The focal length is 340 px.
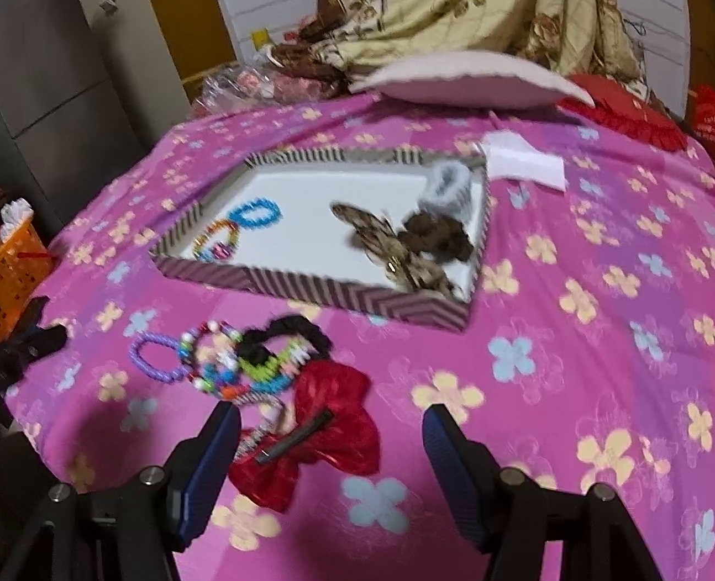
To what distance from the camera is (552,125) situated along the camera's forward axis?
46.3cm

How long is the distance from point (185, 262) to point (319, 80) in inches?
31.92

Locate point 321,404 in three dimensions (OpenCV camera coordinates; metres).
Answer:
(-0.021, 0.068, 0.193)

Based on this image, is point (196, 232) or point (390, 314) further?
point (196, 232)

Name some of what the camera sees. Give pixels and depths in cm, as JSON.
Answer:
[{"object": "striped box", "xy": [321, 288], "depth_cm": 25.8}, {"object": "dark clip", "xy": [296, 438], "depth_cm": 18.0}]

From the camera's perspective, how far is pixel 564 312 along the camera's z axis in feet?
0.772

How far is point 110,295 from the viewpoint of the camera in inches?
13.64

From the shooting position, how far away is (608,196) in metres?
0.345

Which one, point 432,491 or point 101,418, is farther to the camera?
point 101,418

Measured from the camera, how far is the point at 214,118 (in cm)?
81.3

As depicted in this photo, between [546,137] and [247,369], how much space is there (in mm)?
550

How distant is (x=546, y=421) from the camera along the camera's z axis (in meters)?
0.183

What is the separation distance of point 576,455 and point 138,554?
0.225 metres

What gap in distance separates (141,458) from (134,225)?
15.33 inches

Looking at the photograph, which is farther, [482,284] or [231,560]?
[482,284]

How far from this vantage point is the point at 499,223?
1.049 ft

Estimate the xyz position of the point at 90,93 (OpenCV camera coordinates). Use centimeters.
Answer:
(-107.7, -87.4, 90.3)

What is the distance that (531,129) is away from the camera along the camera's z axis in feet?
1.539
